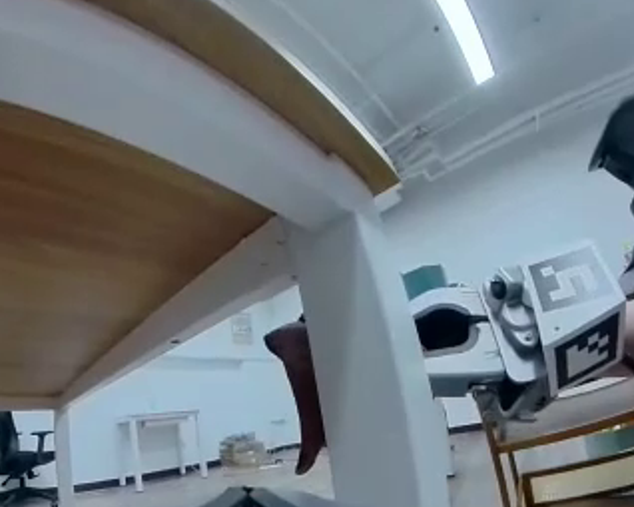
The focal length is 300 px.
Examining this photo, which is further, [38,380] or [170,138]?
[38,380]

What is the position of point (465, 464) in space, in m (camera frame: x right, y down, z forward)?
(1.106, 1.342, 1.709)

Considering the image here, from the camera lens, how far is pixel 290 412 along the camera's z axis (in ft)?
13.638

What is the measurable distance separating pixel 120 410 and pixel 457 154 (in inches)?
178.83

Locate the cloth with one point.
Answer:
(300, 400)

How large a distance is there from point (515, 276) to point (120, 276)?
1.116 feet

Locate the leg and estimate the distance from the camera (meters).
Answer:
(375, 378), 0.141 meters

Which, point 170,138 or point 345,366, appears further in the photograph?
point 345,366

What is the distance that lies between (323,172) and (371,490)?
16.6 cm

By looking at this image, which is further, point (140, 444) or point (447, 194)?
point (447, 194)

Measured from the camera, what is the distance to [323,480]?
6.229ft

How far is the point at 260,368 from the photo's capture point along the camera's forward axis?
4321 millimetres

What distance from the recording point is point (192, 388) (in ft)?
10.635

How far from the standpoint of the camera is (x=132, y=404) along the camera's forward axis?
2541mm

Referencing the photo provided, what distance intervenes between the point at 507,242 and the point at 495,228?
209 millimetres

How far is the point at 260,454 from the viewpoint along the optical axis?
10.306ft

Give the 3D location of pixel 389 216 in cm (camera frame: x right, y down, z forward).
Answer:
(96.9, -50.4, 423.0)

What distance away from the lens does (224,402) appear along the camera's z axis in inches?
138.47

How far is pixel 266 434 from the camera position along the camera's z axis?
3784mm
